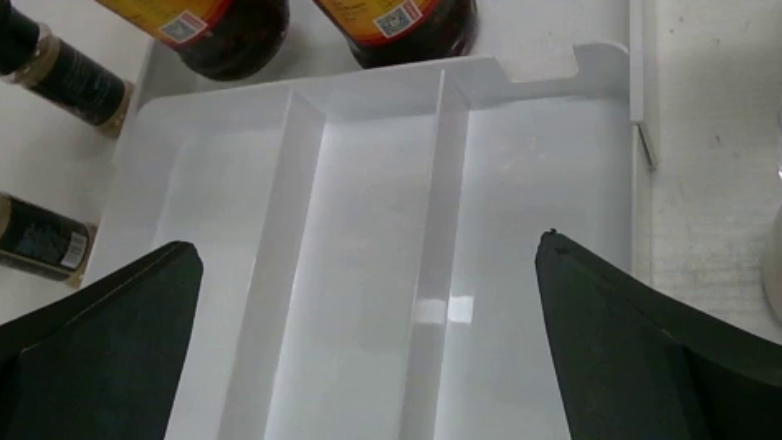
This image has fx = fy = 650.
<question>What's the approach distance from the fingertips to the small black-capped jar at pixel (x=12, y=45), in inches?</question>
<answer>8</answer>
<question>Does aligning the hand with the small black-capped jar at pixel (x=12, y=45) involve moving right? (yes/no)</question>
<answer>no</answer>
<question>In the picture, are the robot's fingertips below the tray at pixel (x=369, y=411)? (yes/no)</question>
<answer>no</answer>
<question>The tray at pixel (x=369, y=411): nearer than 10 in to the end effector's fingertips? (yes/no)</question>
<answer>yes</answer>
